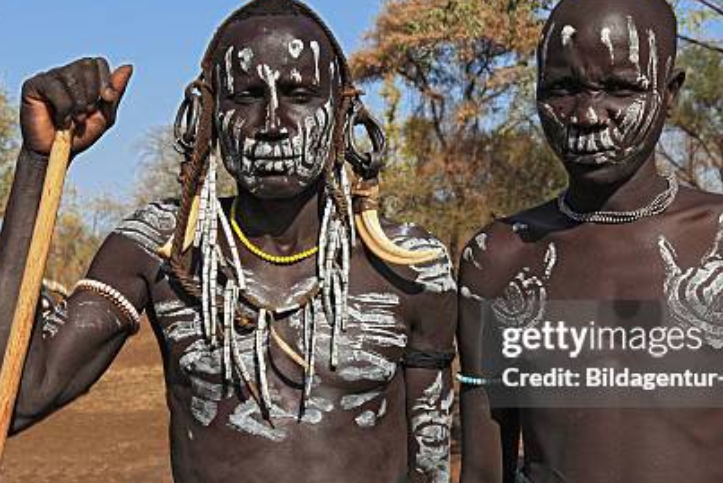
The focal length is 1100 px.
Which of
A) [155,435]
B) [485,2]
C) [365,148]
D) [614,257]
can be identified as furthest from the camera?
[155,435]

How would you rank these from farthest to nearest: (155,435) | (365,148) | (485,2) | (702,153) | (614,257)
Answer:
(702,153) → (155,435) → (485,2) → (365,148) → (614,257)

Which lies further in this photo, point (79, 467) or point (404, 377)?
point (79, 467)

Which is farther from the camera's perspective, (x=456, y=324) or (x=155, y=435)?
(x=155, y=435)

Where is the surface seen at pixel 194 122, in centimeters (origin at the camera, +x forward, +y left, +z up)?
(257, 39, 28)

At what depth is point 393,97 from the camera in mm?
22060

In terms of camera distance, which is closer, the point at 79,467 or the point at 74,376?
the point at 74,376

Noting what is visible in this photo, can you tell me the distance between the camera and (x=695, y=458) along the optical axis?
80.4 inches

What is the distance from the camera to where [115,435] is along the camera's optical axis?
435 inches

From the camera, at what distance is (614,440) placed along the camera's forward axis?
6.88 feet

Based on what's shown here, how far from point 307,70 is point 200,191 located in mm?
369

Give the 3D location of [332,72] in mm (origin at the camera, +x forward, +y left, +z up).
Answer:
(2539, 66, 390)

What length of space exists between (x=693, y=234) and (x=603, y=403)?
0.38 m

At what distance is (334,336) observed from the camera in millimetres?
2445

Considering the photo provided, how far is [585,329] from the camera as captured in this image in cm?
222

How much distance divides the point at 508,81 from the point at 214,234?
766 inches

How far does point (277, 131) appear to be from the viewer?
239cm

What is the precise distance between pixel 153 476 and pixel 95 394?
18.6 feet

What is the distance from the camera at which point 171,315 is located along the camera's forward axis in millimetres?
2483

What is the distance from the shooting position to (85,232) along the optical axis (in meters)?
36.9

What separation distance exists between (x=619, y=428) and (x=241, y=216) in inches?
39.3

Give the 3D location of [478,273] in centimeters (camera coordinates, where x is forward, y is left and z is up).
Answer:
(237, -25, -7)

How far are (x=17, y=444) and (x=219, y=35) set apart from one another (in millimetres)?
8909
